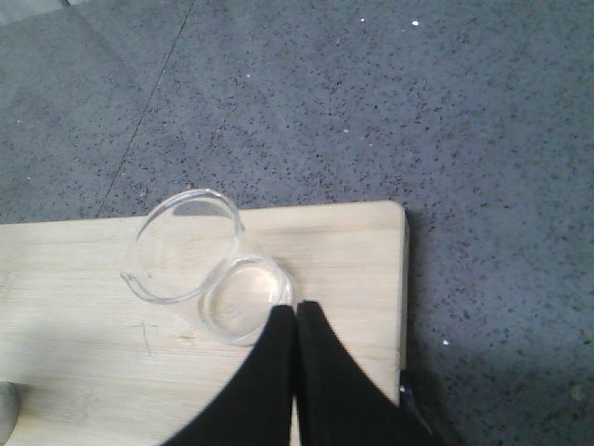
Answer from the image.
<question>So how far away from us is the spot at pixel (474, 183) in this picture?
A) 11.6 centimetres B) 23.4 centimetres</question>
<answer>B</answer>
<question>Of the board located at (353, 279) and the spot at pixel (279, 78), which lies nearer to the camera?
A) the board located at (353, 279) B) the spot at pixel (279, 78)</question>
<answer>A</answer>
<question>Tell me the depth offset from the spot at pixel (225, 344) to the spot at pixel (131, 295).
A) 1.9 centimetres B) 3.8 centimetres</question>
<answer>B</answer>
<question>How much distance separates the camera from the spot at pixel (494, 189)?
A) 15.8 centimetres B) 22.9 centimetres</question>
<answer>B</answer>
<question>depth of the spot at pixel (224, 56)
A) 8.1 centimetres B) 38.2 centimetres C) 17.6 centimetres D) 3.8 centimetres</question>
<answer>B</answer>
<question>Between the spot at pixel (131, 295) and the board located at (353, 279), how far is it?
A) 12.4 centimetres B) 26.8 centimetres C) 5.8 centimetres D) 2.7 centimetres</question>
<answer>A</answer>
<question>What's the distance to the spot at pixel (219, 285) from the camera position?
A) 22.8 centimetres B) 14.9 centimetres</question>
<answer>A</answer>
